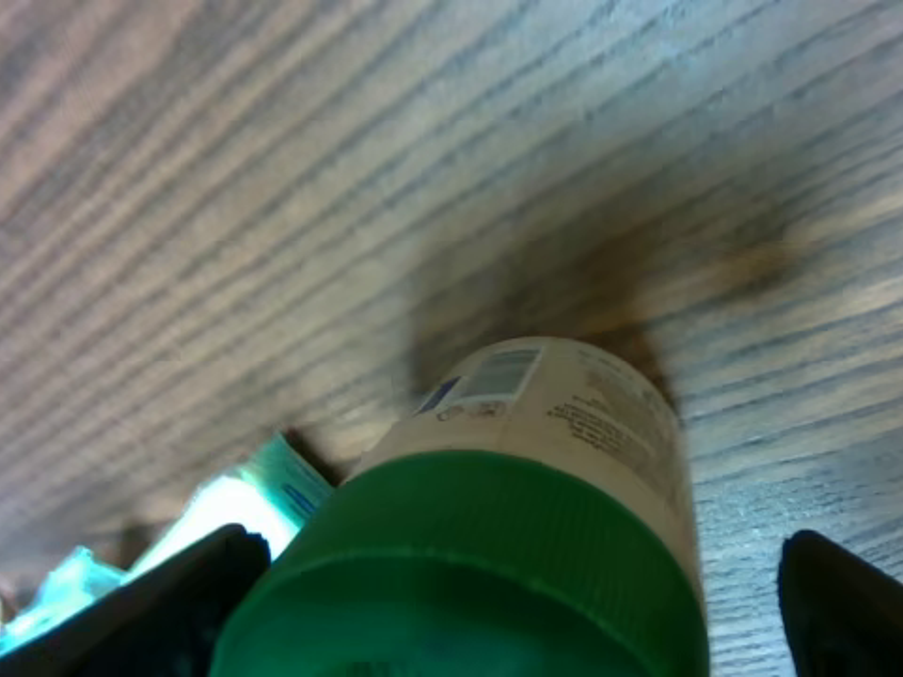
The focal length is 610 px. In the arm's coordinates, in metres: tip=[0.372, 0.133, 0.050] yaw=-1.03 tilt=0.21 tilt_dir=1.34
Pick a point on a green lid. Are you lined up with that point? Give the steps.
Green lid: at (469, 566)
Going straight down, the gripper lands at: (572, 412)
Error right in the picture ≈ -0.003 m
Error up in the picture ≈ 0.018 m, after correcting for the viewing angle (in raw pixels, the point is below the landing spot)
Picture right, in the arm's axes = (cos(yaw), sin(yaw)) = (cos(-1.03), sin(-1.03)) = (0.515, -0.857)
Picture up, in the arm's axes = (-sin(yaw), cos(yaw)) = (0.857, 0.515)
Move = error right × picture right + error up × picture up = -0.003 × (0.515, -0.857) + 0.018 × (0.857, 0.515) = (0.014, 0.012) m
Goal = tip + move = (0.372, 0.133) + (0.014, 0.012) = (0.386, 0.145) m
Length of the move = √(0.014² + 0.012²) = 0.018 m
Lined up (within 0.02 m)? 0.018 < 0.02, so yes
